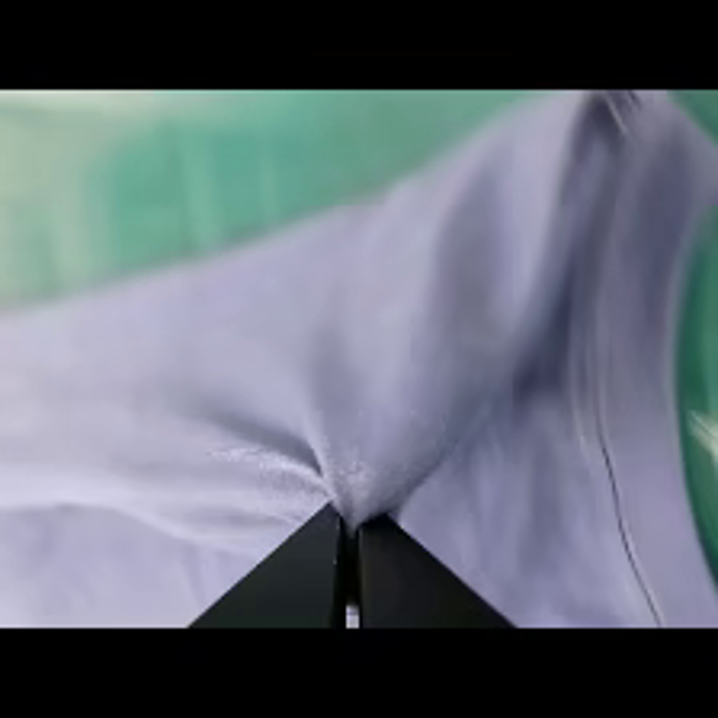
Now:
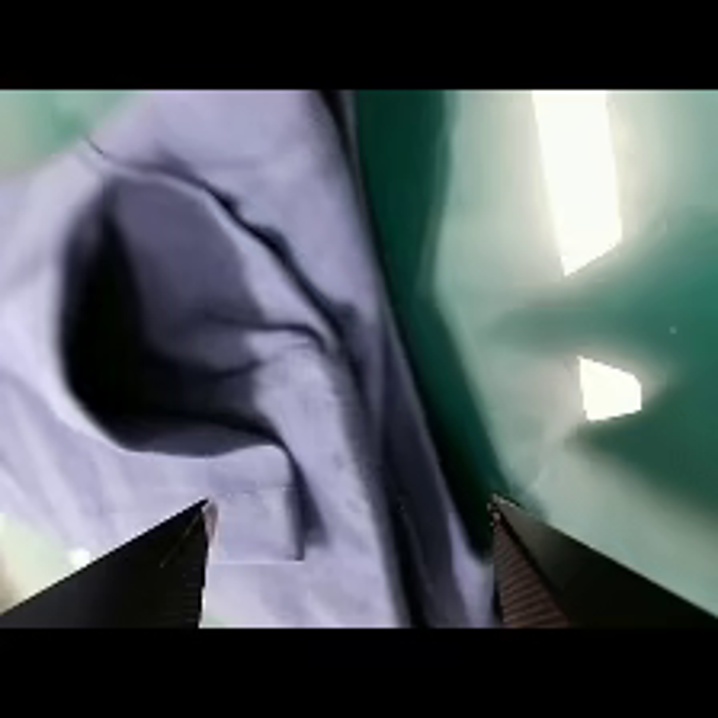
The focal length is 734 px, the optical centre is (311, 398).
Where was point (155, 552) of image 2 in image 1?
on the gripper
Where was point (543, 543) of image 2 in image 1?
on the gripper
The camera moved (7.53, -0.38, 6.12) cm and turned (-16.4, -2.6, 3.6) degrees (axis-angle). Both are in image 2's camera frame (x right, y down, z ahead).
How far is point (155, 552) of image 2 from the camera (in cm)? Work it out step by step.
In image 1: it moves with the camera, so can't triangulate
Depth by eye ≈ 13.6 cm
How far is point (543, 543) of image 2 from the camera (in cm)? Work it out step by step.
In image 1: it moves with the camera, so can't triangulate
Depth by eye ≈ 13.7 cm
